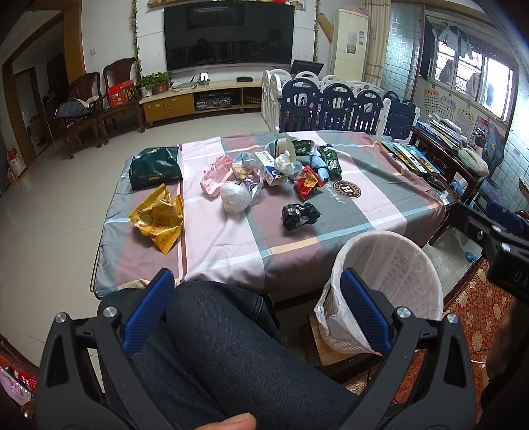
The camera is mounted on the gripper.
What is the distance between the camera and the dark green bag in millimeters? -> 498
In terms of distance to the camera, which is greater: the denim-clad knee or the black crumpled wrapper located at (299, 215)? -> black crumpled wrapper
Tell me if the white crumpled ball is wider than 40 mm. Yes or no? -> Yes
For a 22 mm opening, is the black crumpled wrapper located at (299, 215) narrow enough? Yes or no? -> No
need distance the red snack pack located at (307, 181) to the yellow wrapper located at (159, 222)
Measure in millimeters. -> 367
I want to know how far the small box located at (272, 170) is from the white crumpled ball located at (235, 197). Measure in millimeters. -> 139
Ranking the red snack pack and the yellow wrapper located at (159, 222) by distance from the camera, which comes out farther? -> red snack pack
